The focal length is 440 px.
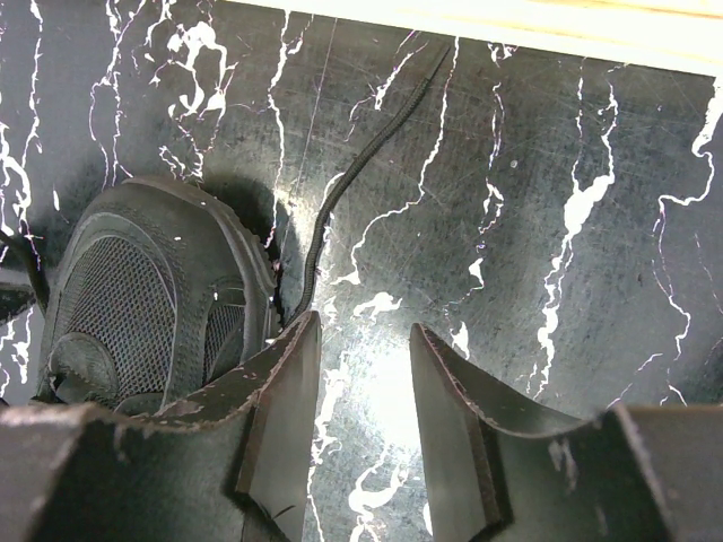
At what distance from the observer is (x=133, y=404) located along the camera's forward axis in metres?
0.162

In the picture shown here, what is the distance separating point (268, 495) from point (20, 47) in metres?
0.265

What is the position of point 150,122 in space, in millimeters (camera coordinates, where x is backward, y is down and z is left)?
(-219, -76, 107)

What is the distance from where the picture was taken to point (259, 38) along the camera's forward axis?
0.202 metres

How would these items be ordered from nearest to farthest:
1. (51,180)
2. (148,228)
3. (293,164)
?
1. (148,228)
2. (293,164)
3. (51,180)

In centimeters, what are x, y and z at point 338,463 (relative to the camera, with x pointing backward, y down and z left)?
(-23.6, 10.0, 1.5)

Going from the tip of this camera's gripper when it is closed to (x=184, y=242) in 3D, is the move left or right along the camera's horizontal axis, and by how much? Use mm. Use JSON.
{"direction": "left", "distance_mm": 66}

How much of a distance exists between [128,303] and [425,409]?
11.8cm

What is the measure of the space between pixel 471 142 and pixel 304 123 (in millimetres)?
77

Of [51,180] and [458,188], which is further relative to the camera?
[51,180]

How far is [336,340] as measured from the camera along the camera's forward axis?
0.731ft

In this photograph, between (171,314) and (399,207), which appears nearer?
(171,314)

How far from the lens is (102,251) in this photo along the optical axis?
0.169 metres

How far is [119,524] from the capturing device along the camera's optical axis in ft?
0.130

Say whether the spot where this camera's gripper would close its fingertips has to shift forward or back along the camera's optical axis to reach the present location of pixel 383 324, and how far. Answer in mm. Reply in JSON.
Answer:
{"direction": "forward", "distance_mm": 67}

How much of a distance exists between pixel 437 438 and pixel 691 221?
161 mm

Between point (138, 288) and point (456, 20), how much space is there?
16.8cm

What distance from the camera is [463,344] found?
0.211m

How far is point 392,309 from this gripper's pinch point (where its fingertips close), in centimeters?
6.7

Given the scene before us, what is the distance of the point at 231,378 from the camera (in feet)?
0.311

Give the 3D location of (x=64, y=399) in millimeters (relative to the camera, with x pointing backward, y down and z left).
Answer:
(-166, 47, 114)

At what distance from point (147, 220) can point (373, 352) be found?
0.118m

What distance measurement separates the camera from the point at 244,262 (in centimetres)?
19.1

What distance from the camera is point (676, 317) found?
19.2cm

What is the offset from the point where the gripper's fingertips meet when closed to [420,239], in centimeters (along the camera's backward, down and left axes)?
(-5.6, -3.6, -2.7)

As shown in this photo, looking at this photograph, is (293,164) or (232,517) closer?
(232,517)

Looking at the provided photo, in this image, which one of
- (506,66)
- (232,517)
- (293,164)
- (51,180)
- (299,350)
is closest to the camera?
(232,517)
